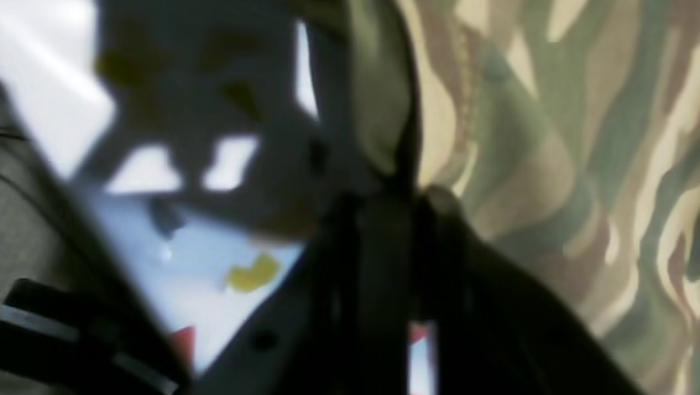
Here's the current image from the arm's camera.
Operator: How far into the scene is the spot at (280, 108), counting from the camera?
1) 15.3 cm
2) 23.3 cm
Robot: 1
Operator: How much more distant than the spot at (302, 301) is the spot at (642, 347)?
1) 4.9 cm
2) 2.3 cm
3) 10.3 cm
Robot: 3
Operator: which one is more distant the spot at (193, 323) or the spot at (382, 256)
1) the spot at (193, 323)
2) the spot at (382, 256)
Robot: 1
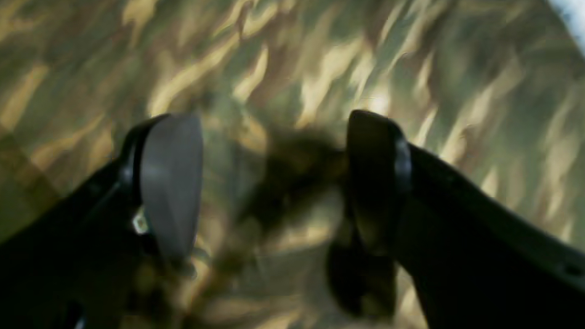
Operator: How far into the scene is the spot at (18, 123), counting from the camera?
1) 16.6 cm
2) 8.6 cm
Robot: 1
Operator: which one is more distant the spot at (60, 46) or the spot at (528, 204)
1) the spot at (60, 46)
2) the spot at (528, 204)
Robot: 2
